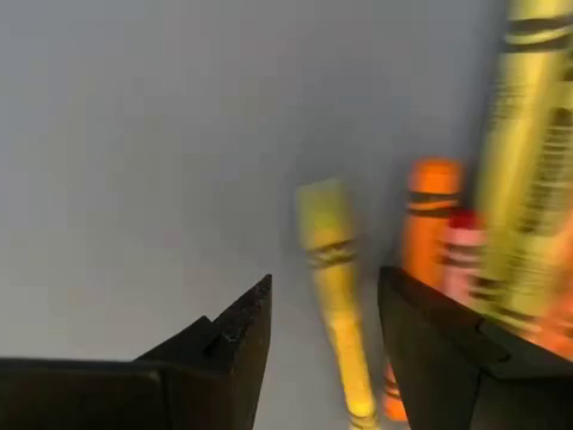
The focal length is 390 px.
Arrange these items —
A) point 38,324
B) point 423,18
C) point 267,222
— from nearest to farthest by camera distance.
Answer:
point 423,18, point 267,222, point 38,324

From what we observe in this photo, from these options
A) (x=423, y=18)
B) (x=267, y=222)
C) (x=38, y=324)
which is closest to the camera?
(x=423, y=18)

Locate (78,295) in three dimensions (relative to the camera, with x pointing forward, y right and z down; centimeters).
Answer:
(12.6, -6.9, 2.7)

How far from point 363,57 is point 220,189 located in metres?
0.050

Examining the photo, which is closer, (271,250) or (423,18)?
(423,18)

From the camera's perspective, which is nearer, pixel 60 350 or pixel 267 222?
pixel 267 222

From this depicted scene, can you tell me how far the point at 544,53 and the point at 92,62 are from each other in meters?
0.107

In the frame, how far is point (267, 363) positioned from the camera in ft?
0.423

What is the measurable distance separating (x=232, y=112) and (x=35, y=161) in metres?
0.060

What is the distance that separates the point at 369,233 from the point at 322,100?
38mm

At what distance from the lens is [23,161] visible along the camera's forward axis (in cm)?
11.0

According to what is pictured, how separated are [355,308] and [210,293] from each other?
0.045m

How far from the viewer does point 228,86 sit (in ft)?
0.318

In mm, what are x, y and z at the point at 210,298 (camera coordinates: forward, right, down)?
(121, -24, 26)

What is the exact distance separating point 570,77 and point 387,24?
0.137 ft

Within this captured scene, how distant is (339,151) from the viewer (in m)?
0.100

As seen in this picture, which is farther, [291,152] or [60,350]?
[60,350]

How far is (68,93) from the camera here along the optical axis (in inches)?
3.99

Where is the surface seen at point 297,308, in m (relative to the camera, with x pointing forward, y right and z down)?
(0.120, 0.003, 0.029)

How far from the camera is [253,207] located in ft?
0.356

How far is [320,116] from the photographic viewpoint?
9.8cm

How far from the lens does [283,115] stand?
0.098 metres

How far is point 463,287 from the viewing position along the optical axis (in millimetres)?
102
